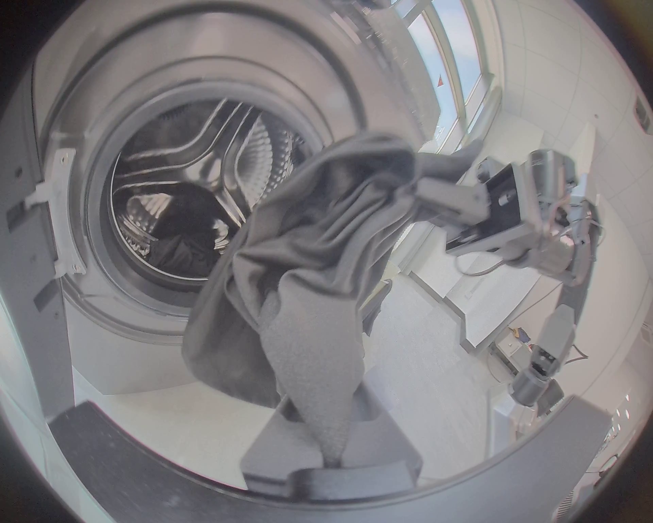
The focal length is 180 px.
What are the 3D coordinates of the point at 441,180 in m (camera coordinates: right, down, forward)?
(0.086, -0.060, 0.108)

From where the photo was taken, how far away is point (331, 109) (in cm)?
16.3

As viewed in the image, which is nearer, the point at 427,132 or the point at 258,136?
the point at 427,132

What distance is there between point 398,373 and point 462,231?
0.861 meters

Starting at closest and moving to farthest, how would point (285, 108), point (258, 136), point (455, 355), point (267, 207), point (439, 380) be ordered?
1. point (267, 207)
2. point (285, 108)
3. point (258, 136)
4. point (439, 380)
5. point (455, 355)

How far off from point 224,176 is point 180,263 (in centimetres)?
22.9

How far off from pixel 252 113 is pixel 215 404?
2.365ft

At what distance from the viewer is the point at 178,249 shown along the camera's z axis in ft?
1.103

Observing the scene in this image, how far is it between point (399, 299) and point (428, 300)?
71.6cm

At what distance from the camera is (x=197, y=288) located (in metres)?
0.274

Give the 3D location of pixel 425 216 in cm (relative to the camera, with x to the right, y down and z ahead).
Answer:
(7.9, -3.6, 12.5)

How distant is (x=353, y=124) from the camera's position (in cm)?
19.0

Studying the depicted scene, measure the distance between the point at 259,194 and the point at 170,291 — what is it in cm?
36.5

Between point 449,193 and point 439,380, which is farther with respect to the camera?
point 439,380

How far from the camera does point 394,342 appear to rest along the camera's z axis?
919 millimetres

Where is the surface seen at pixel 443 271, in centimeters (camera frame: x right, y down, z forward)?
(146.8, 11.6, 195.1)

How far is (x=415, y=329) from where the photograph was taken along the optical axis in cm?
117.3

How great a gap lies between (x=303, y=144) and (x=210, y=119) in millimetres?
291

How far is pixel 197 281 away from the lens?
279 mm

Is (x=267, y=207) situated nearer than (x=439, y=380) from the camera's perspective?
Yes

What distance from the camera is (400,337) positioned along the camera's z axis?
3.271ft

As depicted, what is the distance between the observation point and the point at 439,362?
0.960 meters

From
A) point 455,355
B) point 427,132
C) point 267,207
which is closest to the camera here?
point 267,207
